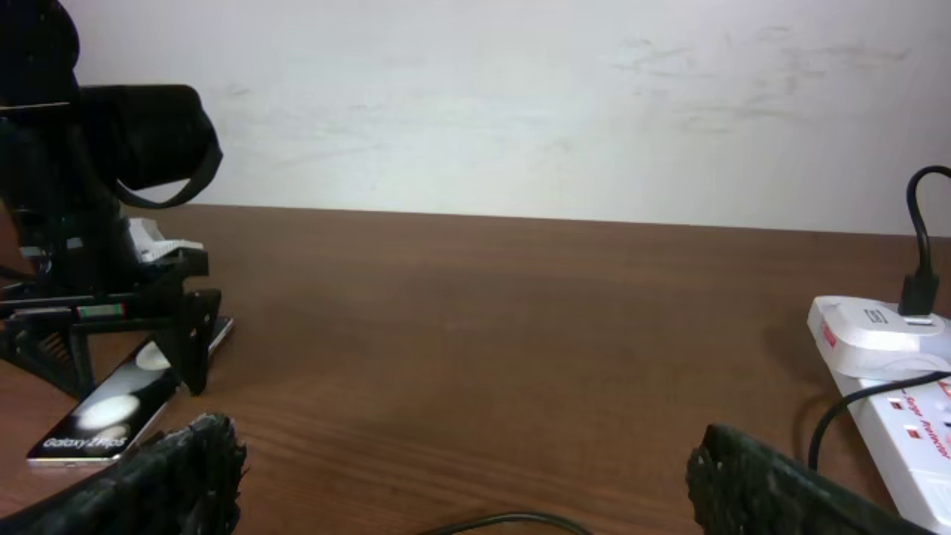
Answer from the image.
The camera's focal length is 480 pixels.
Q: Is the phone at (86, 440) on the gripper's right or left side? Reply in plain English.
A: The lateral correction needed for the phone at (86, 440) is to the left.
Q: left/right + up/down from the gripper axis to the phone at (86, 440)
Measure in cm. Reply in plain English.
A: To center the phone at (86, 440) on the tool axis, the gripper moves 26.8 centimetres to the left and 17.7 centimetres down.
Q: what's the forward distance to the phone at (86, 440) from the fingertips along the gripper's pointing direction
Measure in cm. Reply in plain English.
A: The approach-axis offset between the TCP and the phone at (86, 440) is 17.7 centimetres.
